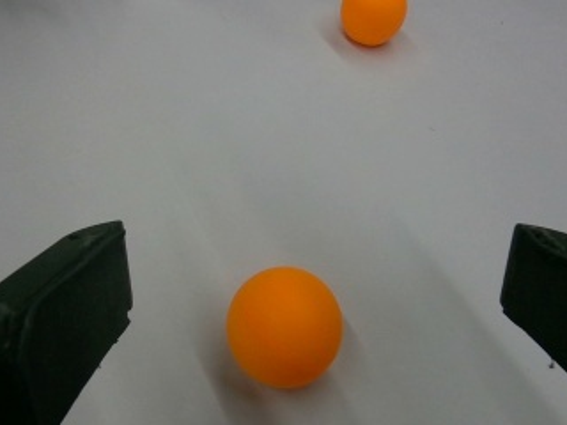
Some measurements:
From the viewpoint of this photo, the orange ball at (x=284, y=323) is 0.12 m away.
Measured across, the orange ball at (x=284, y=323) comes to 0.04 m.
